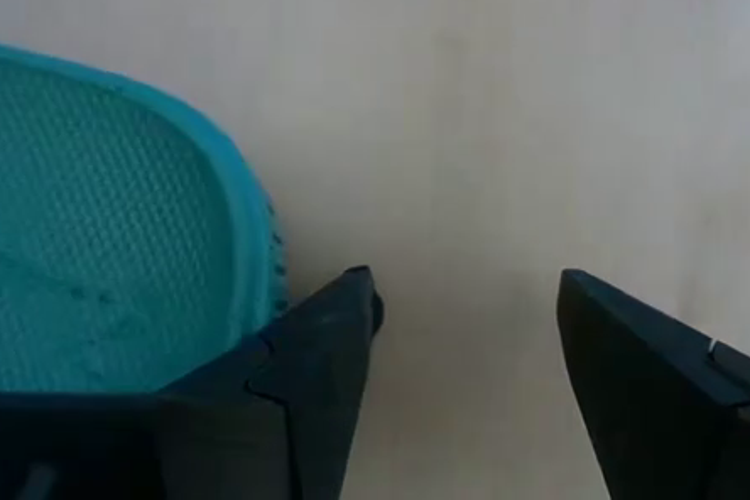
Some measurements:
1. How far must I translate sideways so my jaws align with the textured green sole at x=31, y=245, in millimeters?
left: 80 millimeters
